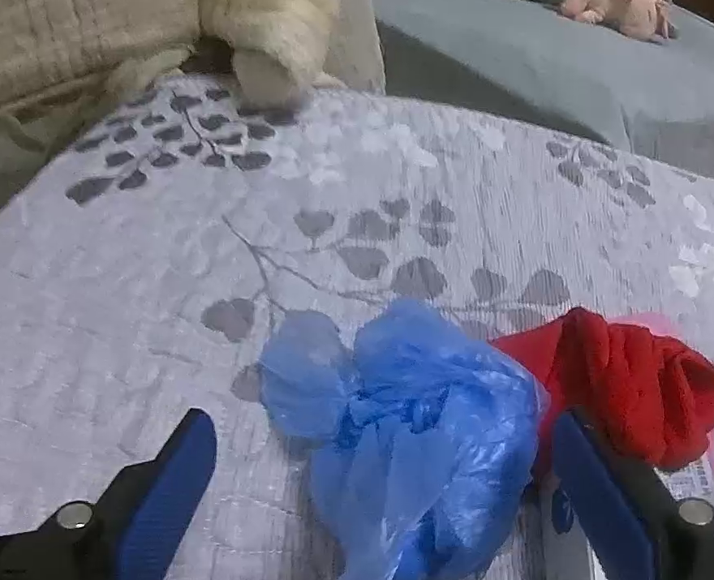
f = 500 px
- depth of the point at x=680, y=235
Report lengths in m.
- 0.279 meters
- For the log: distance between the point at x=183, y=280 and the point at x=532, y=334? Report lengths in m.
- 0.153 meters
- Can you see a crumpled blue plastic bag? (yes/no)
- yes
- Is a bunched red cloth visible? (yes/no)
- yes
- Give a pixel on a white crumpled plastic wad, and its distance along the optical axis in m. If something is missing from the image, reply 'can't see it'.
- can't see it
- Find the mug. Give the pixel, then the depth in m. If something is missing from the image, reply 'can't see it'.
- can't see it
